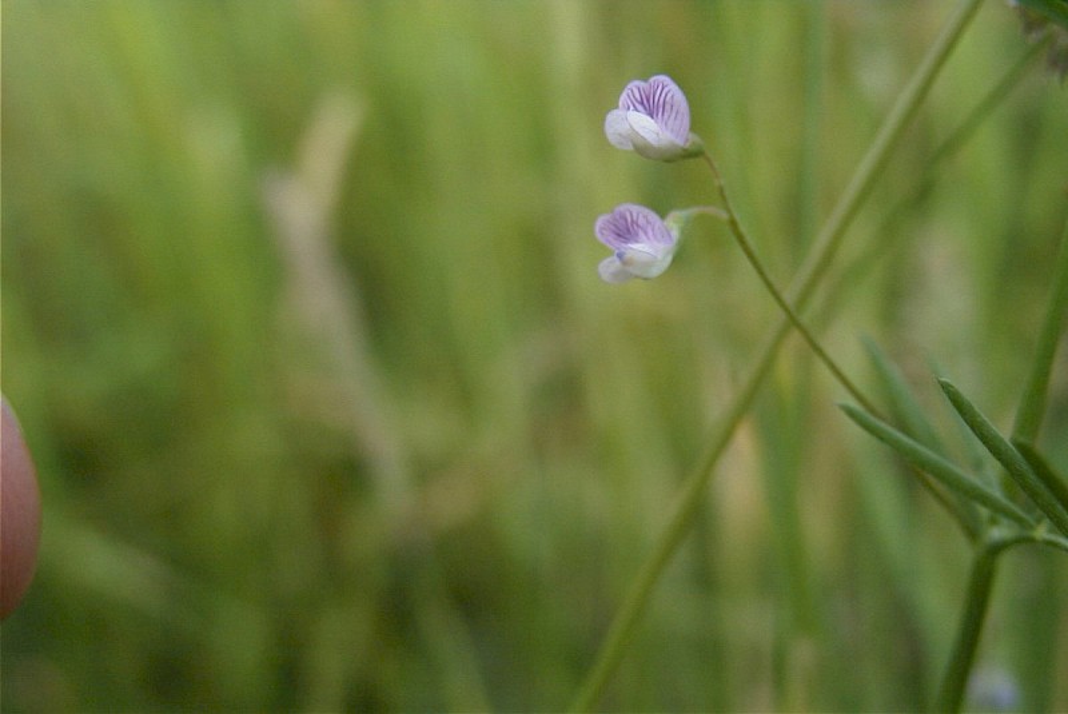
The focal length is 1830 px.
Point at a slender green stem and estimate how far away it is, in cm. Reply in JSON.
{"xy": [778, 295], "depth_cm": 11.3}
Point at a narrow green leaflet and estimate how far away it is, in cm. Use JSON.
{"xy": [936, 466], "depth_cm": 11.1}
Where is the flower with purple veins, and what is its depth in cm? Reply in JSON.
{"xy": [653, 120], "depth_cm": 11.4}
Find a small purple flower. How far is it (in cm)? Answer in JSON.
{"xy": [634, 243], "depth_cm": 11.5}
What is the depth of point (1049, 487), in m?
0.104
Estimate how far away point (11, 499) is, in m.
0.107
